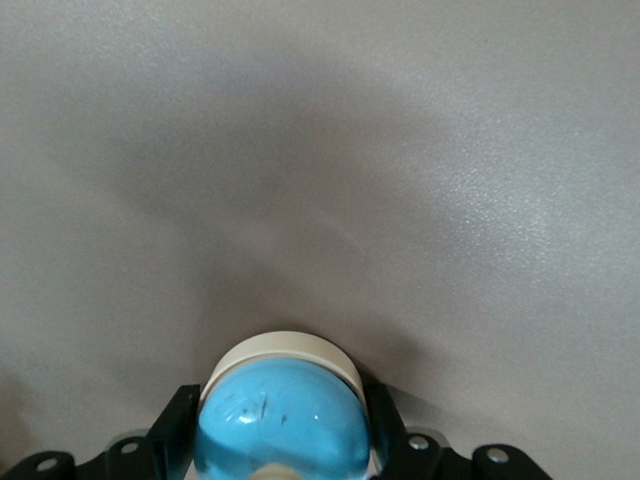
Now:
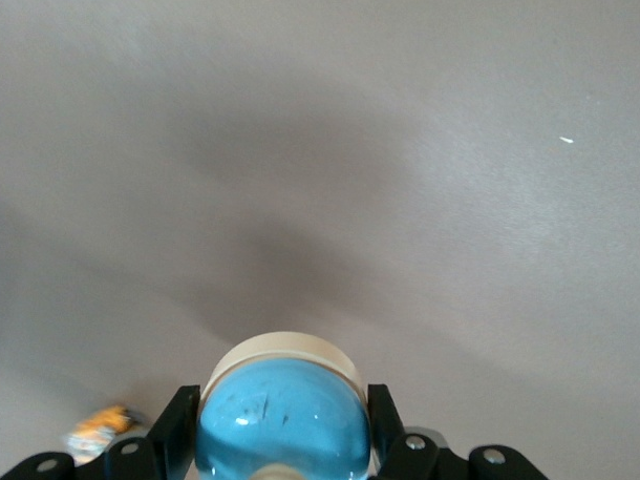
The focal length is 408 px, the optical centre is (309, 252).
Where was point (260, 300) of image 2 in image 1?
[137, 243]
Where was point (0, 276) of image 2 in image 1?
out of view
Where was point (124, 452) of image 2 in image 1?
on the gripper
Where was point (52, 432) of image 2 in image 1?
out of view
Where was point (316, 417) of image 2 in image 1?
moved
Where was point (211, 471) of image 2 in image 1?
moved
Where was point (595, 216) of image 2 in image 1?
out of view
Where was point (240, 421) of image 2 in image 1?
moved
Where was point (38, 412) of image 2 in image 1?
out of view
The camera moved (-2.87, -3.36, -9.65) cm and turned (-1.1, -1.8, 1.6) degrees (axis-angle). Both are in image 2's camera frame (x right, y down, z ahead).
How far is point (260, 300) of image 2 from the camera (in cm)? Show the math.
Same point in image 1: (137, 243)
Lens distortion: small
Corrected for the turn = (137, 243) rotated by (1.1, 1.8, -1.6) degrees = (152, 240)
Shift in x = 152 - 260 = -108 px
Pixels from centre = 152 - 309 = -157 px
Depth = (focal length * move right - pixels from centre * move ahead) / shift = (408 * (-2.87) - (-157) * (-9.65)) / (-108) = (-1170.96 - 1515.05) / (-108) = -2686.01 / (-108) = 24.9 cm
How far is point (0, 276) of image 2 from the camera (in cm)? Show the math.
Same point in image 1: out of view, so can't triangulate
Depth: about 26.9 cm
